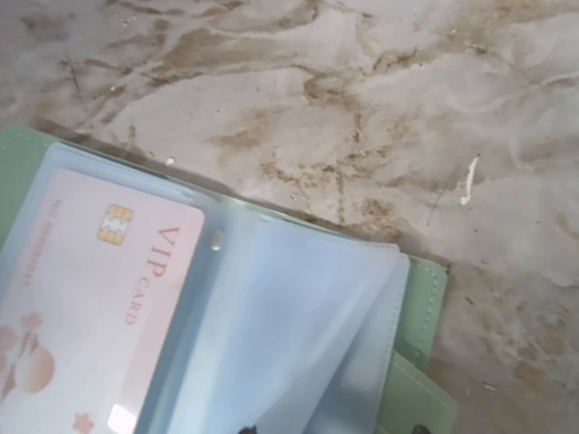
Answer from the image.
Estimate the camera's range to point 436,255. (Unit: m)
The camera is 0.123 m from point 436,255.

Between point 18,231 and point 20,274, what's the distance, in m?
About 0.014 m, straight-line.

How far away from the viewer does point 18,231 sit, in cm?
Roughly 13.3 cm.

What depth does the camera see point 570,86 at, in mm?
It's about 132 mm away.

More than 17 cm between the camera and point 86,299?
No.

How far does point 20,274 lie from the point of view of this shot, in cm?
12.8 cm, roughly.

